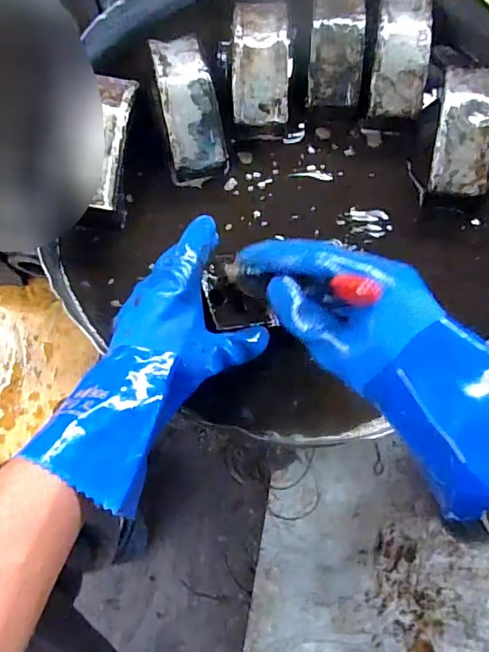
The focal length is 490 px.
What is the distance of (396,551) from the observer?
2.509 feet

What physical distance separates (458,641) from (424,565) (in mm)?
117

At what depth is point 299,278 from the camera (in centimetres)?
33.0

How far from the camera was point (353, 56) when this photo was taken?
0.55 m

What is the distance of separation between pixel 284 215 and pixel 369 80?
0.576 feet

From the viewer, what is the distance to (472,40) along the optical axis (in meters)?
0.56

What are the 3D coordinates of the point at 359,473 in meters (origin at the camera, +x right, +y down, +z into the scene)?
(0.187, 0.241, 0.790)

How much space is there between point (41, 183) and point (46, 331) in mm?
458

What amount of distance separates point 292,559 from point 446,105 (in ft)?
2.17

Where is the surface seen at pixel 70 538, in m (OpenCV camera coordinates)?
(-0.117, 0.143, 0.324)

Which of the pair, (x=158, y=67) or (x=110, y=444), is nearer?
(x=110, y=444)

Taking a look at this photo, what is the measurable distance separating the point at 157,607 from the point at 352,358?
64.5 centimetres

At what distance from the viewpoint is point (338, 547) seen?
2.510 ft

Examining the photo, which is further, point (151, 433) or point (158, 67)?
point (158, 67)

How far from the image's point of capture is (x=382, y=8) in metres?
0.55

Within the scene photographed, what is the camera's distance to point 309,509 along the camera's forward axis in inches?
30.51

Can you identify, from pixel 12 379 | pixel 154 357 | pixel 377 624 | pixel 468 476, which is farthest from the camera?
pixel 12 379

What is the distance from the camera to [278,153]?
1.896 feet

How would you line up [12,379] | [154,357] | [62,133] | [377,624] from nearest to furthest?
[154,357], [62,133], [377,624], [12,379]

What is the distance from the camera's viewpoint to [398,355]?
30.2 centimetres

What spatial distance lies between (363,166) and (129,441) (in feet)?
1.36

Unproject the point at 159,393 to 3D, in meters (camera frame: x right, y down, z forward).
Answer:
(-0.064, 0.051, 0.365)

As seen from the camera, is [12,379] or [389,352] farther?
[12,379]
